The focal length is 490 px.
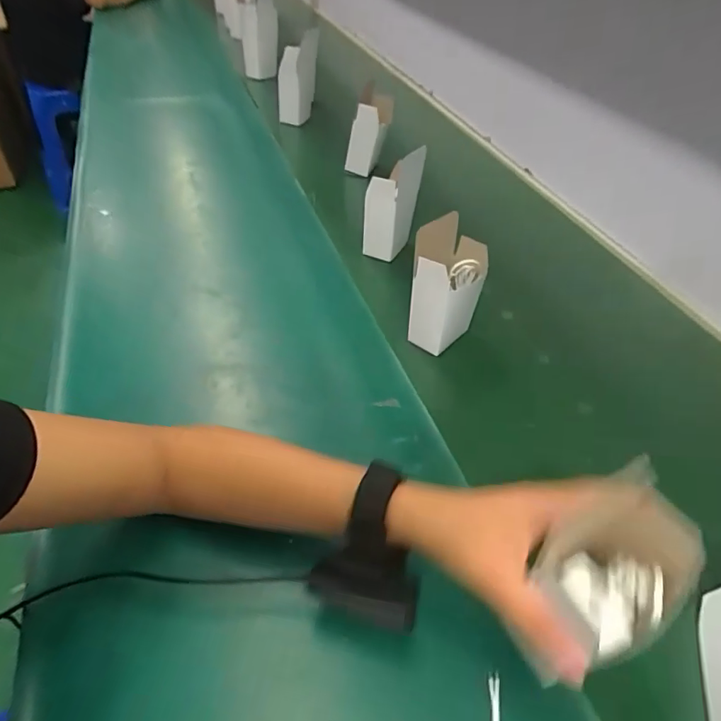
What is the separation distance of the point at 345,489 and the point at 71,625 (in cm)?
20.9

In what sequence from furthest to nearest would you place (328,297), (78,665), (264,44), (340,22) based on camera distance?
(340,22) > (264,44) > (328,297) > (78,665)

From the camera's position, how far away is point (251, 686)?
0.328 metres

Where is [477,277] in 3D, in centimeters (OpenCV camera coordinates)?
(12.5, -8.8, 52.4)

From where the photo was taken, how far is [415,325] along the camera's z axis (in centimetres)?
55.5

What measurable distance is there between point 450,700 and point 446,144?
992 mm

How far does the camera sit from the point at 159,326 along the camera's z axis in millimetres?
1187

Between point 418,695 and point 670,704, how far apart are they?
193 millimetres

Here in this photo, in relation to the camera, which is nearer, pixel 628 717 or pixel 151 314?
pixel 628 717

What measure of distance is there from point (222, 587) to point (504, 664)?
0.663ft

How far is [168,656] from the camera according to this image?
0.332 meters

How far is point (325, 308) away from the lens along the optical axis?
1.031 metres

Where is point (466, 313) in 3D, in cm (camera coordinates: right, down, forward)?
(11.8, -5.2, 54.8)

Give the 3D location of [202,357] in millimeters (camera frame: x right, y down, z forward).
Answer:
(-377, -8, 1177)

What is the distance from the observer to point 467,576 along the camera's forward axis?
266 mm

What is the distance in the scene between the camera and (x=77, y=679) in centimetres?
31.8

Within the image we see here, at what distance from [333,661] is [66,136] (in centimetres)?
243.5

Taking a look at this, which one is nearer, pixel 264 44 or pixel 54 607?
pixel 54 607

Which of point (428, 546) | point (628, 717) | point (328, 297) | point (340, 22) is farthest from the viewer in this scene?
point (340, 22)

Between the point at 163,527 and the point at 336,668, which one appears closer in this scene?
the point at 336,668

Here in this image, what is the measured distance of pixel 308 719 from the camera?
0.318 m

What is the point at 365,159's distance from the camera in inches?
33.45

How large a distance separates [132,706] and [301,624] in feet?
0.374
